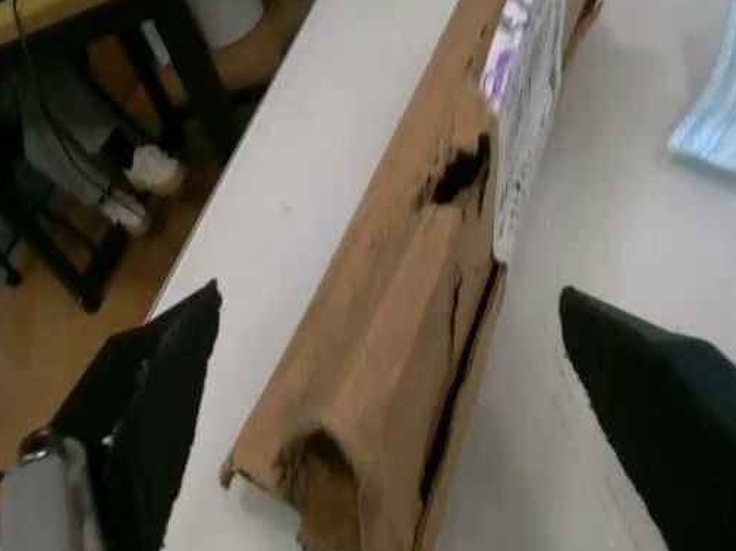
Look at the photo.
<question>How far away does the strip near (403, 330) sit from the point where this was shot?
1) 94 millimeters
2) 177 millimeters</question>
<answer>1)</answer>
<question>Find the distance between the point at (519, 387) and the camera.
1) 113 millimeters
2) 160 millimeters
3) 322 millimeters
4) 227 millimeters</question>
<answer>2)</answer>
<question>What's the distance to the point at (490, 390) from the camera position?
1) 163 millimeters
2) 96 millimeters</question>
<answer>1)</answer>
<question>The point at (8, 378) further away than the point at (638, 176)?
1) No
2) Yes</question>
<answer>2)</answer>
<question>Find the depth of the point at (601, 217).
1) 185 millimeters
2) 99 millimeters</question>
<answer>1)</answer>
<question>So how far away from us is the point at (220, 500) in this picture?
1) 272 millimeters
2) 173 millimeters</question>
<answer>2)</answer>
